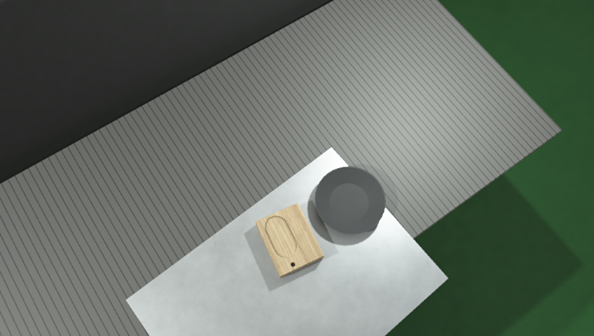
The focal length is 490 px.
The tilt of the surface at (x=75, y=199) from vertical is 90°.
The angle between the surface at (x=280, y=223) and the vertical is 90°.
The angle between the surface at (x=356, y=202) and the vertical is 90°.
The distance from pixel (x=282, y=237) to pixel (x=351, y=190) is 194 millimeters.
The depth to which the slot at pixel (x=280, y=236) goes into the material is 4 millimeters.
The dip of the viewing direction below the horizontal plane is 69°.
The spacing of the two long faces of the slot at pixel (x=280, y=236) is 51 millimeters.
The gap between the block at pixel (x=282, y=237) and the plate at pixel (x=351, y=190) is 30 millimeters.
